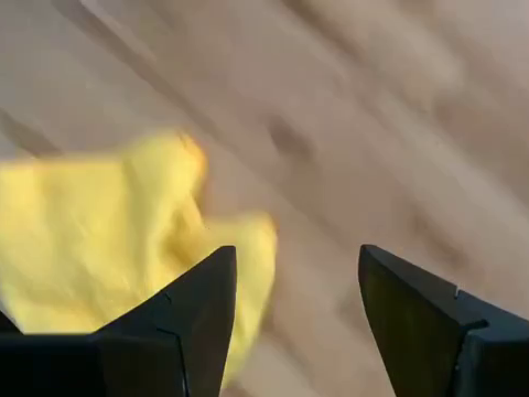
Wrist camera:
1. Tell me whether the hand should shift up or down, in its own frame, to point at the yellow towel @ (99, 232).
Down
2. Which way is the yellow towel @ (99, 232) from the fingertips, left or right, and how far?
11.6 centimetres to the left
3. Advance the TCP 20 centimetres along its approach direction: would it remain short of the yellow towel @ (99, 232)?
No
